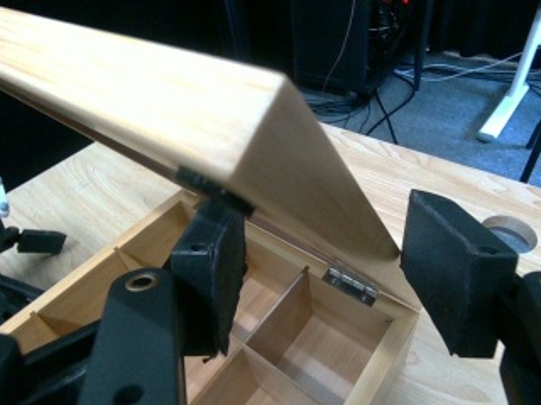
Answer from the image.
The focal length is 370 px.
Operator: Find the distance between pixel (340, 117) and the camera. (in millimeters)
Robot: roughly 1594 millimeters
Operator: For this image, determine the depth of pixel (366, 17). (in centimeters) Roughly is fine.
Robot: roughly 136 centimeters
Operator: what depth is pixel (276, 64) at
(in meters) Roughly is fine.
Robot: roughly 1.58 meters
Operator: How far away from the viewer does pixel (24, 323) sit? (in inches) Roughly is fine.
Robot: roughly 10 inches
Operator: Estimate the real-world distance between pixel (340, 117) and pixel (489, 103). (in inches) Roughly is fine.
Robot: roughly 25 inches
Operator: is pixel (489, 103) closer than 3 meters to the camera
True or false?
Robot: true
